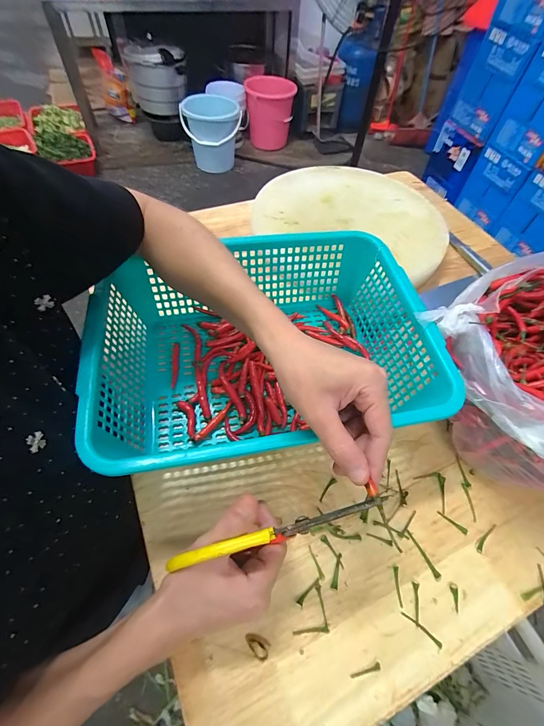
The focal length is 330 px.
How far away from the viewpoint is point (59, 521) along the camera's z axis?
0.878 ft

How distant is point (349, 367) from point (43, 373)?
0.844ft

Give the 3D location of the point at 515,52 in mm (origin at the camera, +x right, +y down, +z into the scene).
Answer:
(806, -1028, 1070)

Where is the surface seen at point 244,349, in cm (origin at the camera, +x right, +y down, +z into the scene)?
(-4.0, -2.0, 47.6)

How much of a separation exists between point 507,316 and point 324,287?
0.260 meters

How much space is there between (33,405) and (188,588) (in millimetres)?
191

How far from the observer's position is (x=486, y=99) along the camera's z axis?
1.241m

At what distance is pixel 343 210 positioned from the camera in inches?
25.43

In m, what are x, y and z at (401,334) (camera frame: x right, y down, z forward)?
(0.168, -0.037, 0.422)

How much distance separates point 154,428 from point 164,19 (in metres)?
2.611

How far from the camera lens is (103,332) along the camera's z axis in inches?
14.54

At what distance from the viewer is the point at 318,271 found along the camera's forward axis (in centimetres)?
50.7

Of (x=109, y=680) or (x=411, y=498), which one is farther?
(x=411, y=498)

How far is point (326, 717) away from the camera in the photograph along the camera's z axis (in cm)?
28.6

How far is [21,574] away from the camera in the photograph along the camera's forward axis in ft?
0.806

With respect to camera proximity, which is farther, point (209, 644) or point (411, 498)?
point (411, 498)

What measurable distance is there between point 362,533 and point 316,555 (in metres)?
0.057

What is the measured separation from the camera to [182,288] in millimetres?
368

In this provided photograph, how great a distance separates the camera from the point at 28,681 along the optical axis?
267 mm

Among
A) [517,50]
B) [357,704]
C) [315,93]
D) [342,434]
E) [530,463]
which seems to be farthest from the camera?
[315,93]

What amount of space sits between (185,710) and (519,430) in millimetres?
397

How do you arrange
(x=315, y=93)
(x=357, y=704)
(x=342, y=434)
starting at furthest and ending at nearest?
(x=315, y=93), (x=357, y=704), (x=342, y=434)

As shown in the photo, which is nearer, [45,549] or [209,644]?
[45,549]
